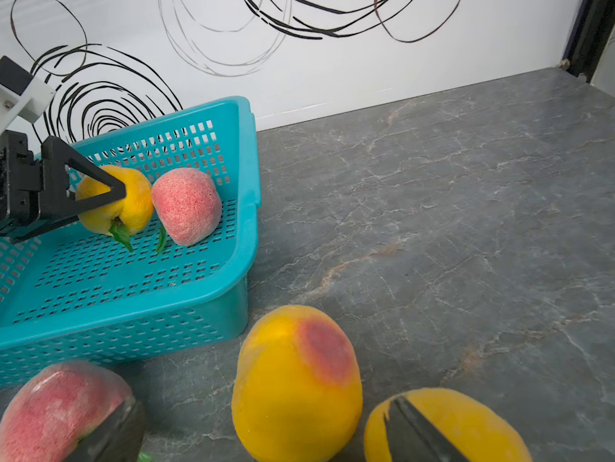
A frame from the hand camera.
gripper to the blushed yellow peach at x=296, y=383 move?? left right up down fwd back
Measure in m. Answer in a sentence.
The fingertips need to go 0.014 m right, 0.049 m down and 0.034 m forward.
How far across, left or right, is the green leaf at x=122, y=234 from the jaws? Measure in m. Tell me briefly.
Roughly 0.166 m left for the green leaf at x=122, y=234.
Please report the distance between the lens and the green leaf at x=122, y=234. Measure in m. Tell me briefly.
0.342 m from the camera.
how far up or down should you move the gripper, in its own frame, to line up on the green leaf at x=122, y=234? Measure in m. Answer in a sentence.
In the gripper's own frame, the vertical correction needed to align with the green leaf at x=122, y=234 is 0.089 m down.
